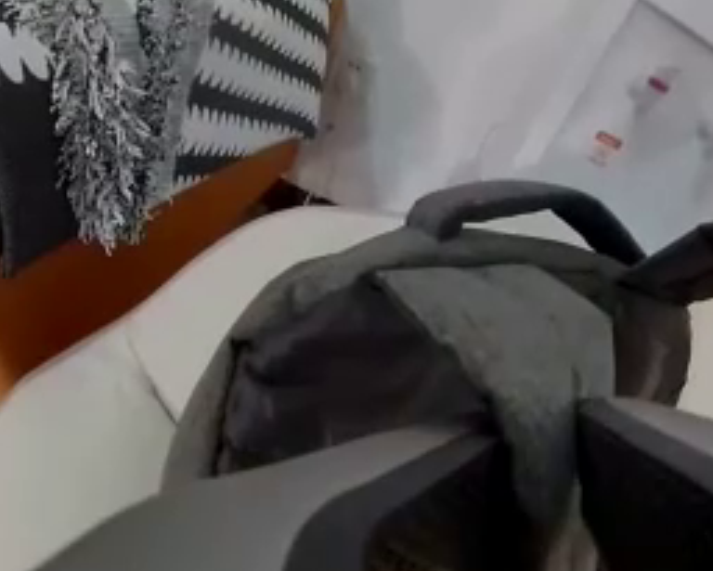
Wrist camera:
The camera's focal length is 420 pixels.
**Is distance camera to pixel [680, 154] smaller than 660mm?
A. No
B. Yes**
B.

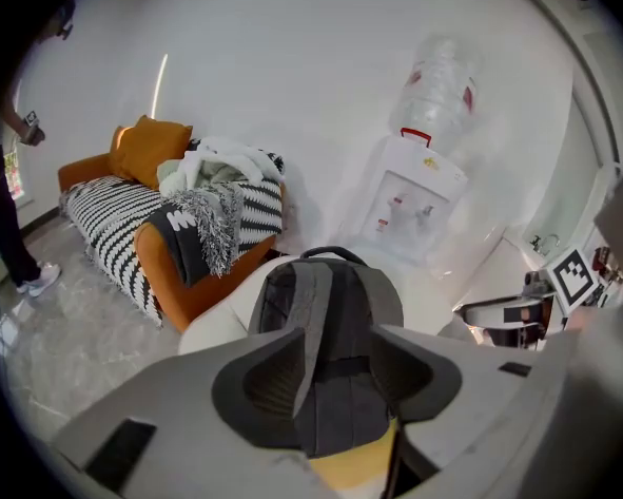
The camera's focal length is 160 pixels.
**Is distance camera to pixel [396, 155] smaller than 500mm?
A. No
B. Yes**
B.

